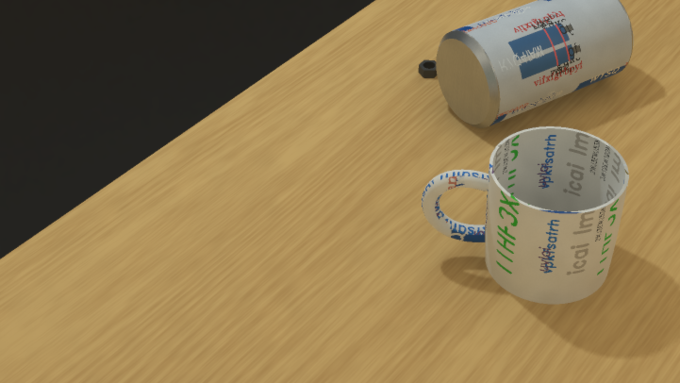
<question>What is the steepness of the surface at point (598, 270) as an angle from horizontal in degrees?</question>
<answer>87</answer>
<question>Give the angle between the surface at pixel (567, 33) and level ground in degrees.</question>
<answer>40</answer>
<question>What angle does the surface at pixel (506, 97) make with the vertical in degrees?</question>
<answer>5</answer>
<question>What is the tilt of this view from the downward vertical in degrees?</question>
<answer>50</answer>
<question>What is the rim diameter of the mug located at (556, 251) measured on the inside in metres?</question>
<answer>0.07</answer>
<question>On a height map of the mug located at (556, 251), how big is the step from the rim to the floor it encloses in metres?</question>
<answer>0.06</answer>
